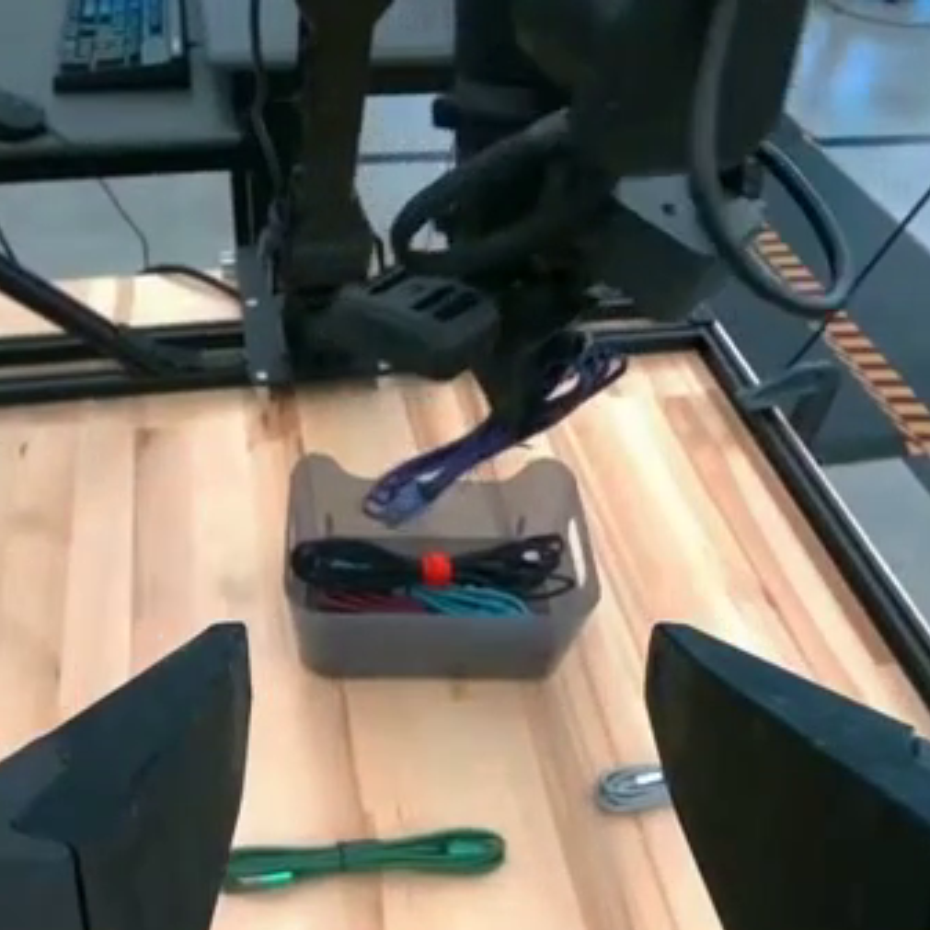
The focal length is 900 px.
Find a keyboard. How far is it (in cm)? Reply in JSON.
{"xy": [122, 45], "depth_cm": 105.4}
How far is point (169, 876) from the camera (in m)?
0.075
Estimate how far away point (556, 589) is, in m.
0.598
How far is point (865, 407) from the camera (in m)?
2.132
